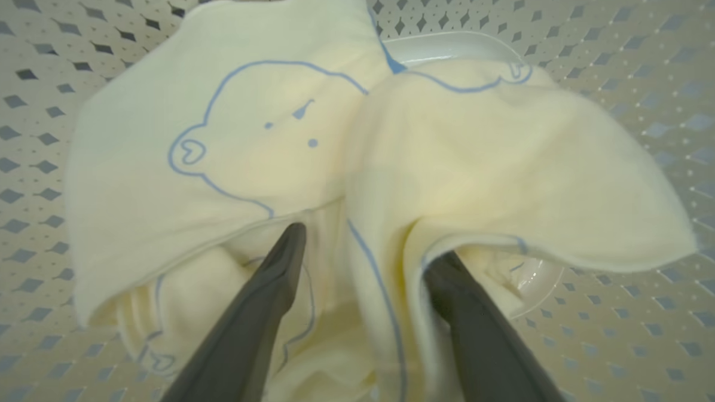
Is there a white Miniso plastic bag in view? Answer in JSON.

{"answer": false}

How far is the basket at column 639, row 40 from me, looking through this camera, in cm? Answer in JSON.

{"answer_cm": 9.3}

